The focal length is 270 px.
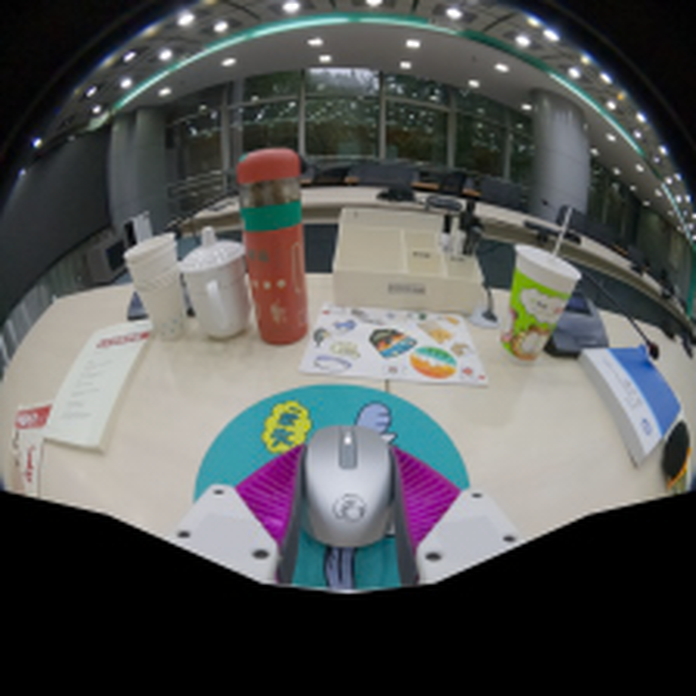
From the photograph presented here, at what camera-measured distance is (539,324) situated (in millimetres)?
255

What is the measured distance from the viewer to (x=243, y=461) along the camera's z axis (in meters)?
0.199

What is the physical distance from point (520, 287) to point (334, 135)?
4.999m

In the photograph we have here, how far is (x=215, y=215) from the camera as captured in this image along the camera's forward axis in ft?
4.309

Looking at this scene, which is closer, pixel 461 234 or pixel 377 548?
pixel 377 548

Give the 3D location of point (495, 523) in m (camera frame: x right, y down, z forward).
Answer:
(0.053, 0.064, 0.071)

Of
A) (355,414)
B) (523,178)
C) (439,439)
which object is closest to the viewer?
(439,439)

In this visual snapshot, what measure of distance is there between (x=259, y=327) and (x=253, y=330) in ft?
0.122

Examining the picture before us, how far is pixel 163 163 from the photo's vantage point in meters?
3.130

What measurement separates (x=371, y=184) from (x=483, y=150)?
354.7 cm

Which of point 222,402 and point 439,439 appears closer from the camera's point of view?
point 439,439

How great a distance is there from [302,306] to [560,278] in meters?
0.296

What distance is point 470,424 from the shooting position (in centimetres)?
23.5

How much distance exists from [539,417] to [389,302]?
0.254 m

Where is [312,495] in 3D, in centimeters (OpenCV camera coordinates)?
(-1.9, 7.6, 12.4)

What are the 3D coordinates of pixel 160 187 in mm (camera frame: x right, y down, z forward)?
(-3424, -2891, 3326)

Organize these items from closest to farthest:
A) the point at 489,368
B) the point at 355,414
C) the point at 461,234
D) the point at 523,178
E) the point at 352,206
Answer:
1. the point at 355,414
2. the point at 489,368
3. the point at 461,234
4. the point at 352,206
5. the point at 523,178

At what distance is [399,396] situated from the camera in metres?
0.258

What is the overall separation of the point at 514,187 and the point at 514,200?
0.525 ft

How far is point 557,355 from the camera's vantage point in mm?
307

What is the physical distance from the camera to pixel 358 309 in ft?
1.285

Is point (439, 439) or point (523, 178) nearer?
point (439, 439)

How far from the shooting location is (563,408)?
23.8 cm
